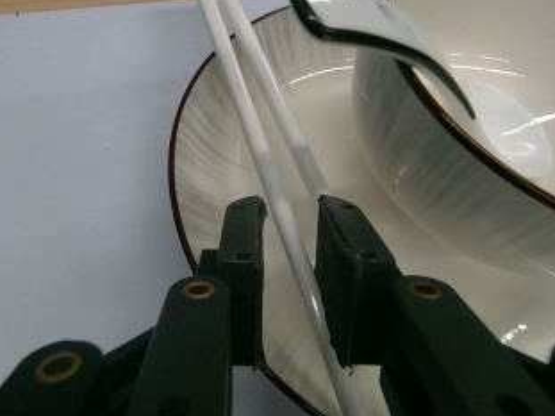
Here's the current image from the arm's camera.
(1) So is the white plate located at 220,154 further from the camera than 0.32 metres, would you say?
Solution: No.
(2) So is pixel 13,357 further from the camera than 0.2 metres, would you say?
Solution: No.
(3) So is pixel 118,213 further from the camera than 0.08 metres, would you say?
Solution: Yes.
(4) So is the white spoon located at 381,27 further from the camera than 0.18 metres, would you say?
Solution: No.
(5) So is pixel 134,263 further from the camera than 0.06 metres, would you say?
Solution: Yes.
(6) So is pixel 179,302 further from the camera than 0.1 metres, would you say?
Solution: No.
